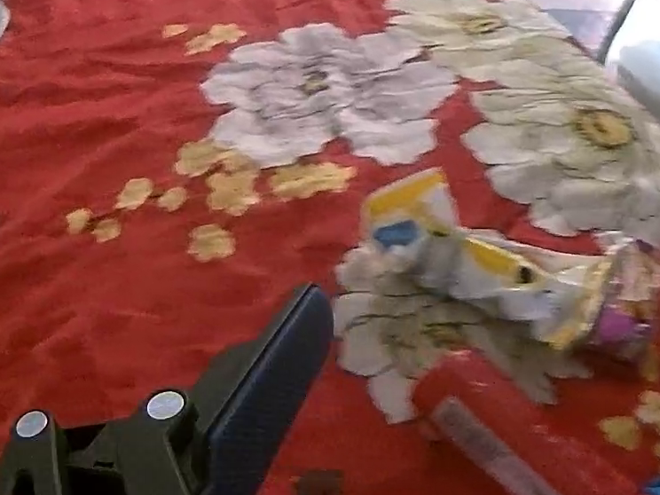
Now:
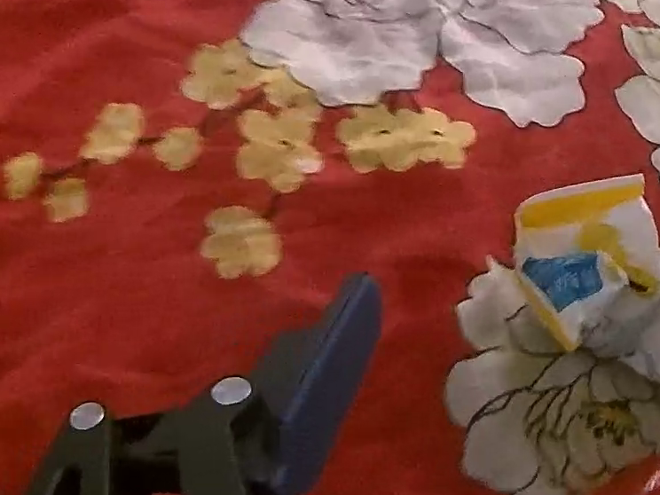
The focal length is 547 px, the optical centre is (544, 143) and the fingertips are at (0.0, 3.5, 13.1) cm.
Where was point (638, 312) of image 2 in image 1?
[445, 253]
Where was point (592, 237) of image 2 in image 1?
[410, 211]
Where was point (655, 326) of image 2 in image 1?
[461, 264]
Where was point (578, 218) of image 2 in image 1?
[401, 201]
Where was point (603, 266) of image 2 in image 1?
[416, 226]
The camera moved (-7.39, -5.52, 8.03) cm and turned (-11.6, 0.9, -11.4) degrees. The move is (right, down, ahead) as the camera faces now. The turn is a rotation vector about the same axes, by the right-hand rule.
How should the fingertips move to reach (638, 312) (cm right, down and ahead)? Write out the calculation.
Match in image 1: (445, 253)
Lens distortion: small
With the camera's turn undone = (445, 253) rotated by (11.6, -0.9, 11.4) degrees = (429, 120)
Disparity in x = 429 - 638 = -209 px
Pixels from centre = 429 - 544 = -115 px
Depth = (focal length · move right - pixels from centre · move ahead) / disparity = (547 · (-7.39) - (-115) · 8.03) / (-209) = (-4042.33 - (-923.45)) / (-209) = -3118.88 / (-209) = 14.9 cm
Right of the camera ≈ 2.7 cm
Down from the camera ≈ 4.8 cm
Offset = (right, down, depth) - fingertips = (2.7, 4.8, 14.9) - (0.0, 3.5, 13.1) = (2.7, 1.3, 1.8) cm
Would the fingertips close on that exact spot? maybe
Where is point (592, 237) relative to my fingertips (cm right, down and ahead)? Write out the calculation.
Match in image 1: (410, 211)
Lens distortion: small
With the camera's turn undone = (410, 211) rotated by (11.6, -0.9, 11.4) degrees = (401, 72)
Disparity in x = 401 - 592 = -191 px
Pixels from centre = 401 - 544 = -143 px
Depth = (focal length · move right - pixels from centre · move ahead) / disparity = (547 · (-7.39) - (-143) · 8.03) / (-191) = (-4042.33 - (-1148.29)) / (-191) = -2894.04 / (-191) = 15.2 cm
Right of the camera = (x - centre x) · depth / focal length = (592 - 544) · 15.2 / 547 = 1.3 cm
Down from the camera = (y - centre y) · depth / focal length = (237 - 143) · 15.2 / 547 = 2.6 cm
Offset = (right, down, depth) - fingertips = (1.3, 2.6, 15.2) - (0.0, 3.5, 13.1) = (1.3, -0.9, 2.1) cm
Would the fingertips close on that exact spot? no
